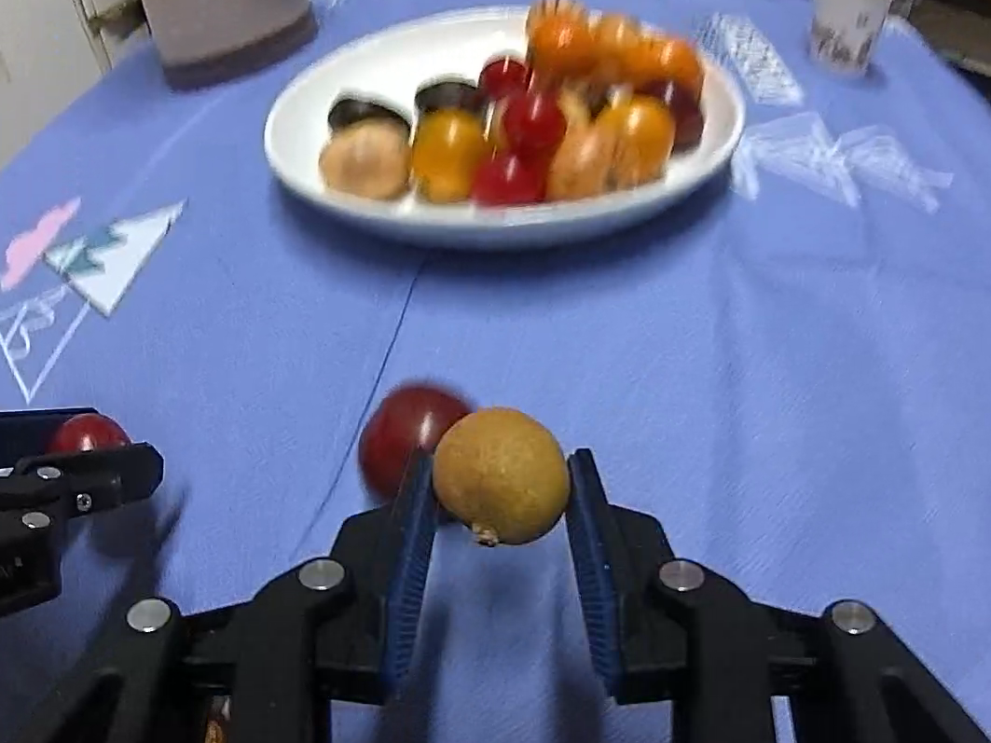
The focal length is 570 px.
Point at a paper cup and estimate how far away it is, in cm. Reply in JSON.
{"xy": [851, 0], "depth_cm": 32.5}
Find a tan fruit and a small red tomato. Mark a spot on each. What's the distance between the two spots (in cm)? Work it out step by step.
Tan fruit: pixel (499, 467), depth ≈ 10.2 cm
Small red tomato: pixel (509, 176), depth ≈ 22.9 cm
Gap in the image plane ≈ 8.7 cm
Depth gap = 22.9 − 10.2 = 12.7 cm
Distance = √(gap in the image plane² + depth gap²) = √(8.7² + 12.7²) = 15.4 cm
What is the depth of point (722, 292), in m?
0.227
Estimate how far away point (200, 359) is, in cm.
22.2
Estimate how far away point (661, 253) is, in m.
0.244
